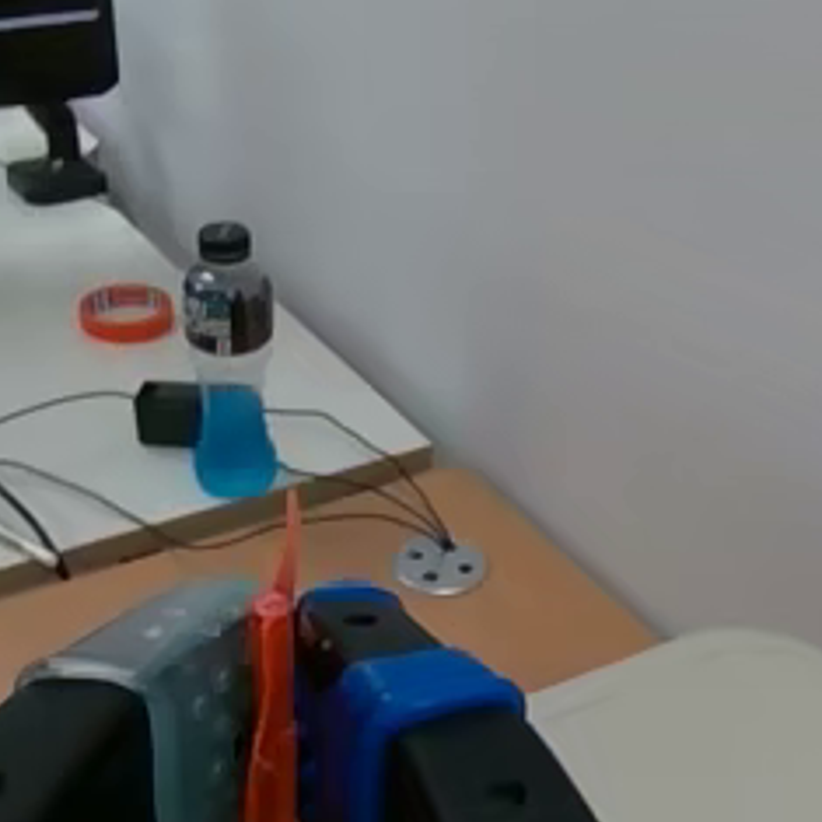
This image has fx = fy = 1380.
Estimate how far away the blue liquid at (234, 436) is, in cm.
115.0
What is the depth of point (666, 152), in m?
0.858
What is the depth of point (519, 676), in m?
0.989
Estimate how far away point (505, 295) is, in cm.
106.8
